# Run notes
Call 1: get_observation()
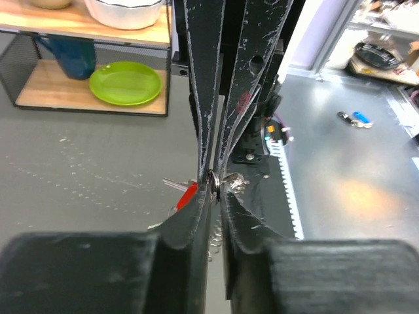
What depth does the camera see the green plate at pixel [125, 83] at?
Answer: 569mm
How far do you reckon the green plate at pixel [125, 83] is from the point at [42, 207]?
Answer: 308mm
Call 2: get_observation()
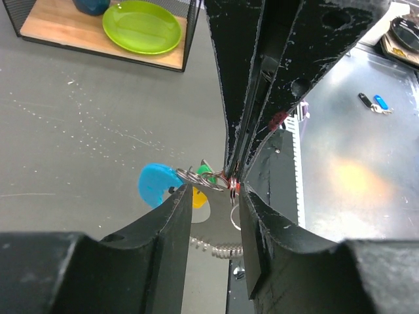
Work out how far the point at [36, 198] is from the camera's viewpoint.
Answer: 344mm
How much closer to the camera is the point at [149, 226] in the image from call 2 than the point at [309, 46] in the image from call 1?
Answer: 663mm
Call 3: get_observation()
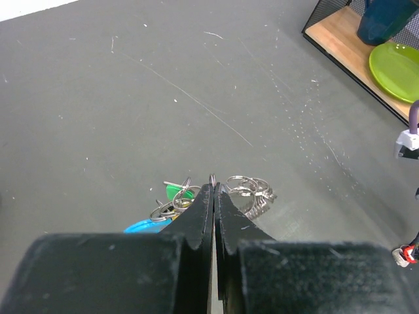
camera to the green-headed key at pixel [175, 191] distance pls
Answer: 376mm
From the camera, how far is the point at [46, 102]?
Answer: 407mm
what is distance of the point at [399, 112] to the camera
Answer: 481mm
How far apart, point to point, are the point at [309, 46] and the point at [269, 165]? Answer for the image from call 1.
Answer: 445mm
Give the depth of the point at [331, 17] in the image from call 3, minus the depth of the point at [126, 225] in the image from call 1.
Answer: 165mm
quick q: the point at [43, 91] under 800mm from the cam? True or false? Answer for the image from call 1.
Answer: true
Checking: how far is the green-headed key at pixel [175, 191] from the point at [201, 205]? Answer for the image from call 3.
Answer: 276mm
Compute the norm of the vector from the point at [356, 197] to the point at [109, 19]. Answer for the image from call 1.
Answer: 559mm
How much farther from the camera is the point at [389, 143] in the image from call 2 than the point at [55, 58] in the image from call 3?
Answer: 151mm
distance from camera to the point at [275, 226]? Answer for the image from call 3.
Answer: 375mm
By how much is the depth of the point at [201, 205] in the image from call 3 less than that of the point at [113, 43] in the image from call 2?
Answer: 381mm
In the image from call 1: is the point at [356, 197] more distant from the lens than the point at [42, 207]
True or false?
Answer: true
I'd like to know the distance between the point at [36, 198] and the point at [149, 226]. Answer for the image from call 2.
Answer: 341mm
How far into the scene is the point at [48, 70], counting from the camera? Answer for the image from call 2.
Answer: 436mm
